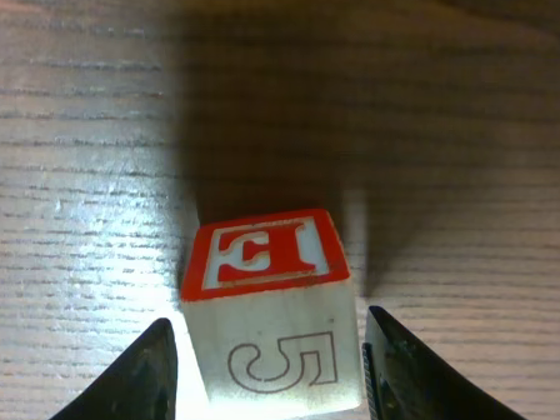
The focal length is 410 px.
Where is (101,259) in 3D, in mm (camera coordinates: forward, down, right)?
(97, 12, -44)

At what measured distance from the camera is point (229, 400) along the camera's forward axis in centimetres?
7.8

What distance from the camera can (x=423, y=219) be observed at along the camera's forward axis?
0.10 metres

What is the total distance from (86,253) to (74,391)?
0.05 metres

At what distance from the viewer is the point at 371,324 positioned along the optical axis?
9.1cm

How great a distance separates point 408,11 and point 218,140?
4.6cm

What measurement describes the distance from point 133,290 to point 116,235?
16mm

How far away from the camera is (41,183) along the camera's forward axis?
0.09 metres

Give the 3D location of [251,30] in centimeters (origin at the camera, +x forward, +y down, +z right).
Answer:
(7.9, -3.6, -0.6)

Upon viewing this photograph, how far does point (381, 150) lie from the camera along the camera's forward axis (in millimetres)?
91

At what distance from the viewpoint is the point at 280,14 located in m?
0.08

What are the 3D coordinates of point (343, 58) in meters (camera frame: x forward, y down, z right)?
(0.083, -0.031, 0.013)

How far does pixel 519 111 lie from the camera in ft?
0.29

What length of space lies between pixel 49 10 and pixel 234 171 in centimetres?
4.8

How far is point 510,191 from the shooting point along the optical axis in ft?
0.32

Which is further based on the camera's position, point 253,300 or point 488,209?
point 488,209

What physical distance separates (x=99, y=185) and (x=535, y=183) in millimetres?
100

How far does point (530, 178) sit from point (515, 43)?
0.03 meters

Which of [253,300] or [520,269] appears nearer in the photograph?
[253,300]

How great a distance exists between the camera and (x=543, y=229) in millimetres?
101
